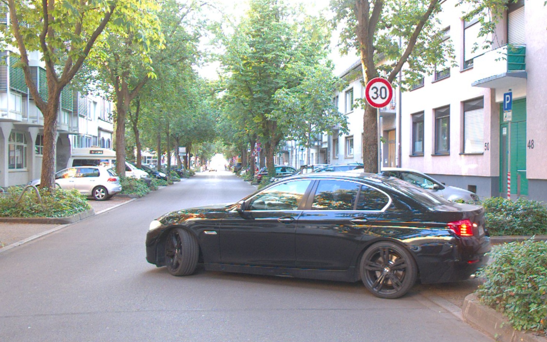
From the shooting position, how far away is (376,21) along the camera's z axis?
13.3m

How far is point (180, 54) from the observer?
30979mm

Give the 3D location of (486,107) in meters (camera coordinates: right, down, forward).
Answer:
(7.37, -2.10, 21.16)

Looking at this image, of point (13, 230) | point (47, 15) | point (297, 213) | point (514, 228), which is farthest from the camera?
point (47, 15)

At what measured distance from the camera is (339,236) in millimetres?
7630

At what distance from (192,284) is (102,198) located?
21.3 metres

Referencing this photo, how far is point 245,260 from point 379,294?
1.90 meters

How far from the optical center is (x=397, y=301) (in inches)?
282

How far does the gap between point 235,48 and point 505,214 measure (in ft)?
67.9

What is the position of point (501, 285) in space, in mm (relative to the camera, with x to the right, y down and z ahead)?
(2218, 1062, 5948)

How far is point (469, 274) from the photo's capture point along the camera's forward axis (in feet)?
23.1

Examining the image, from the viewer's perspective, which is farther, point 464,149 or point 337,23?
point 464,149

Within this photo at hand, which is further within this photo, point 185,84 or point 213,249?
point 185,84

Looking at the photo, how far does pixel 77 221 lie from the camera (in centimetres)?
1801

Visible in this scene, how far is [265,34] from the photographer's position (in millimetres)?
35558

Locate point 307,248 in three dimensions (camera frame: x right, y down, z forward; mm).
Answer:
(436, 929, 7847)

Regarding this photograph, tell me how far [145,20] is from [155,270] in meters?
10.9

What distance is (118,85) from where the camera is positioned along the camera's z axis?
33.1 m

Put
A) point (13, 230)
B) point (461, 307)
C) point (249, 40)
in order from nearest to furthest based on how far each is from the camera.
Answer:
point (461, 307)
point (13, 230)
point (249, 40)

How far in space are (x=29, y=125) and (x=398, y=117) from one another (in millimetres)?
19313

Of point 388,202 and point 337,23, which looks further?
point 337,23

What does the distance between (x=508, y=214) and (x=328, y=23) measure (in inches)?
226

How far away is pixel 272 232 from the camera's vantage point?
26.3ft
